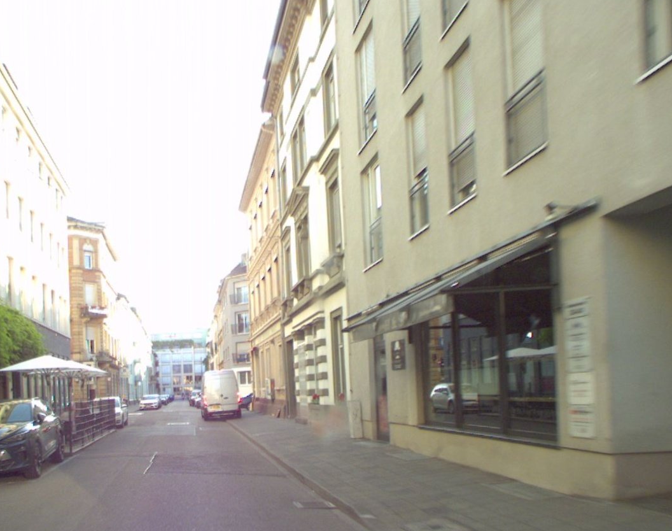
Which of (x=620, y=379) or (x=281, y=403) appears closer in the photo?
(x=620, y=379)

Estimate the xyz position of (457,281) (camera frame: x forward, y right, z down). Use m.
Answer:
(9.51, 1.59, 0.28)

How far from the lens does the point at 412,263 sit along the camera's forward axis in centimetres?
1292

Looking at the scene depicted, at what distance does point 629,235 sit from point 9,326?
15.9 m

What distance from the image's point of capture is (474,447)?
10.1 meters

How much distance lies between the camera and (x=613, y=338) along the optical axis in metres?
7.47

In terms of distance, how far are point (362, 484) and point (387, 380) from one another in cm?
459

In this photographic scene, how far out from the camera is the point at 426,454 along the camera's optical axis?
1201 centimetres

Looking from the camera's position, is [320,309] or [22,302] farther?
[22,302]

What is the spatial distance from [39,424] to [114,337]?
54.0 meters

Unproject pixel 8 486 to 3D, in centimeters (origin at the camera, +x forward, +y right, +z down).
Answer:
(971, -585, 385)

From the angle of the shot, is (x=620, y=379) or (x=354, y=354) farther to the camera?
(x=354, y=354)

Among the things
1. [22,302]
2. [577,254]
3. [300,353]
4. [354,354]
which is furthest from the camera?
[22,302]

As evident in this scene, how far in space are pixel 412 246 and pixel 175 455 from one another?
739cm

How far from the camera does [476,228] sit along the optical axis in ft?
34.1

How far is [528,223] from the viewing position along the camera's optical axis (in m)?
9.00

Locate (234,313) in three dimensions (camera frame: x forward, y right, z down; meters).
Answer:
(55.64, -9.22, 4.10)

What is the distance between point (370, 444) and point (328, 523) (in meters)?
7.52

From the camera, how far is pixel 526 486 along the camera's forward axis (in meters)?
8.66

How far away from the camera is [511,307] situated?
38.3 ft

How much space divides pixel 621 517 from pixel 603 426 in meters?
1.08

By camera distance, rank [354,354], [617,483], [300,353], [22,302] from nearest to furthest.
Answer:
[617,483] < [354,354] < [300,353] < [22,302]

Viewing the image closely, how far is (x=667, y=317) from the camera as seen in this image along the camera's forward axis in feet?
25.1
